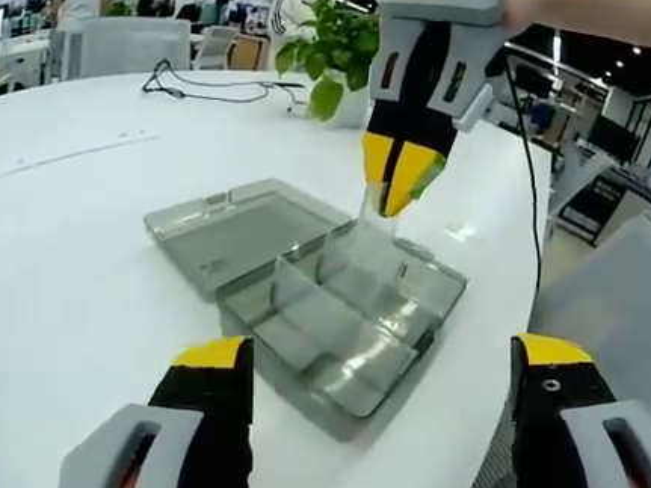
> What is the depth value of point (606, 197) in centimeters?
about 185.0 centimeters
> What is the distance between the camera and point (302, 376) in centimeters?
about 15.1 centimeters
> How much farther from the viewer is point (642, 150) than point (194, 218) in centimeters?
about 260.9 centimeters
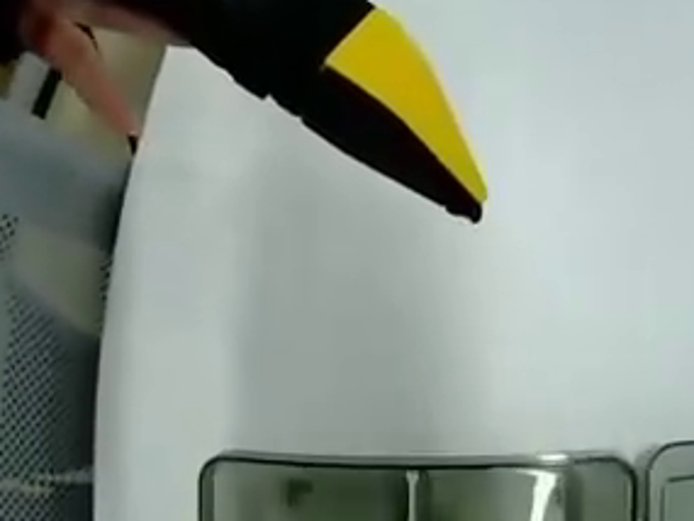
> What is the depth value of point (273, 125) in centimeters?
about 22.3 centimeters
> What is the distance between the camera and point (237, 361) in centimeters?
about 18.7 centimeters
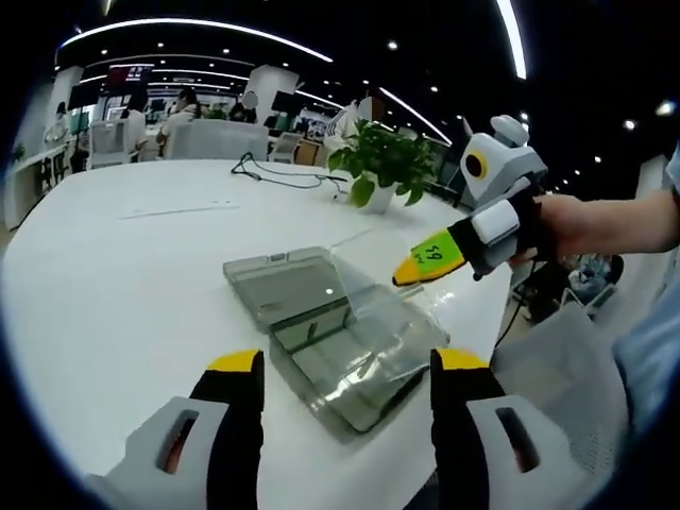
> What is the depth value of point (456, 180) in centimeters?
about 186.0 centimeters
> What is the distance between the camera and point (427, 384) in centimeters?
about 21.1 centimeters
